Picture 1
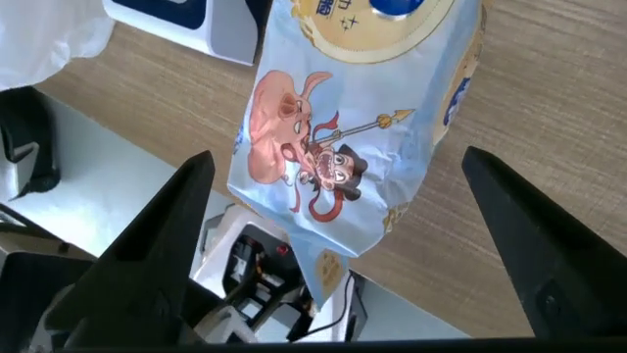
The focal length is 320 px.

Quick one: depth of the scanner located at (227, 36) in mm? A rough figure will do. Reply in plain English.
In camera coordinates, the scanner located at (227, 36) has a depth of 206 millimeters.
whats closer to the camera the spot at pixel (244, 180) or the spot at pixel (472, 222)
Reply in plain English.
Between the spot at pixel (244, 180) and the spot at pixel (472, 222), the one more in the foreground is the spot at pixel (244, 180).
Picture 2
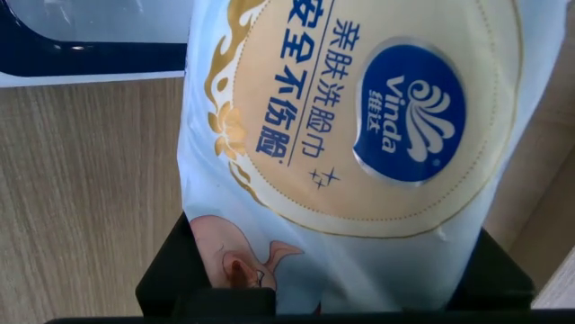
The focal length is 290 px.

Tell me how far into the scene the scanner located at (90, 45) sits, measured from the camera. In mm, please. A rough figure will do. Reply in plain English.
Seen from the camera, the scanner located at (90, 45) lies at a depth of 153 millimeters.
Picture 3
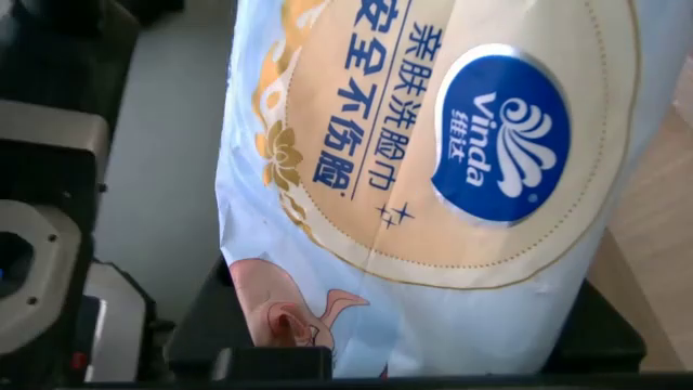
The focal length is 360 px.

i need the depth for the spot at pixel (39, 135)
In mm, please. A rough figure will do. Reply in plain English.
From the lens, the spot at pixel (39, 135) is about 377 millimeters away.
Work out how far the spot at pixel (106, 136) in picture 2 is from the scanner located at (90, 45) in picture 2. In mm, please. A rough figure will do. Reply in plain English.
The distance of the spot at pixel (106, 136) in picture 2 from the scanner located at (90, 45) in picture 2 is about 52 millimeters.
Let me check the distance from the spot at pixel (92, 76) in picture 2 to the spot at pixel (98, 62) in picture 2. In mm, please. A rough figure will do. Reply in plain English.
The distance of the spot at pixel (92, 76) in picture 2 from the spot at pixel (98, 62) in picture 2 is about 8 millimeters.
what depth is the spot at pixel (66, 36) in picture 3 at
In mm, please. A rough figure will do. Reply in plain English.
Measured from the camera, the spot at pixel (66, 36) in picture 3 is 415 millimeters away.
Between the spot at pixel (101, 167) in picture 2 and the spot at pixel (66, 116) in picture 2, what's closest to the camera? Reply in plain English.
Of the spot at pixel (66, 116) in picture 2 and the spot at pixel (101, 167) in picture 2, the one nearer the lens is the spot at pixel (66, 116) in picture 2.
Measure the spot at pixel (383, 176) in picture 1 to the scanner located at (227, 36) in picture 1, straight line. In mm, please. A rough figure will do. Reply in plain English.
distance from the spot at pixel (383, 176) in picture 1 to the scanner located at (227, 36) in picture 1 is roughly 149 millimeters
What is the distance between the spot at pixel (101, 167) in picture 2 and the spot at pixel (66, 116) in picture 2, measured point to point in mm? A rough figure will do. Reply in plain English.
The direct distance between the spot at pixel (101, 167) in picture 2 and the spot at pixel (66, 116) in picture 2 works out to 39 millimeters.
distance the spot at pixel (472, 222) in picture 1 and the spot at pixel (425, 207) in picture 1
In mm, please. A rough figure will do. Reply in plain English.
A string stretched from the spot at pixel (472, 222) in picture 1 to the spot at pixel (425, 207) in picture 1 would measure 30 millimeters.
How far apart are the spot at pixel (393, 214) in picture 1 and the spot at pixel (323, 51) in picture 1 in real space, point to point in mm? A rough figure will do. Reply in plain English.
Taking depth into account, the spot at pixel (393, 214) in picture 1 and the spot at pixel (323, 51) in picture 1 are 69 millimeters apart.
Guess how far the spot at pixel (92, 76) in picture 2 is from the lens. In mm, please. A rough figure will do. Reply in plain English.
The depth at the spot at pixel (92, 76) in picture 2 is 159 millimeters.
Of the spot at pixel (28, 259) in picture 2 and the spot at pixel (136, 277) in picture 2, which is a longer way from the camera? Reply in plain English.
For the spot at pixel (28, 259) in picture 2 versus the spot at pixel (136, 277) in picture 2, the deeper object is the spot at pixel (136, 277) in picture 2.
